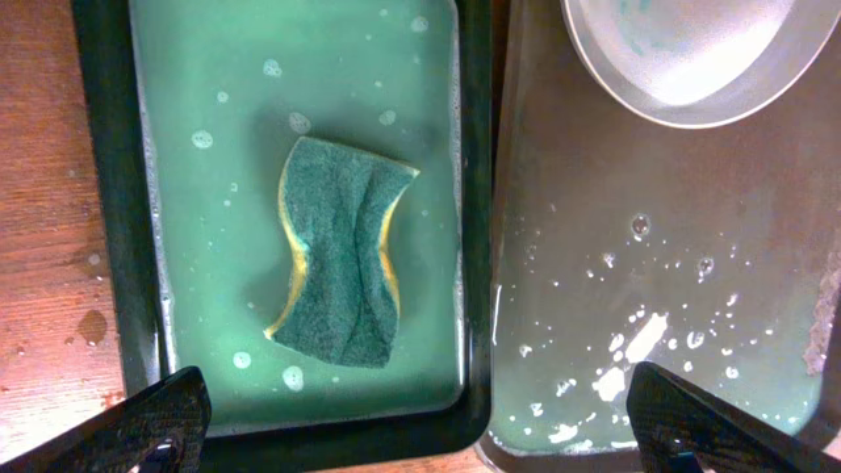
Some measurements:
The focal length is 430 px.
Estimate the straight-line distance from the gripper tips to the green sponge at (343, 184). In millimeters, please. 160
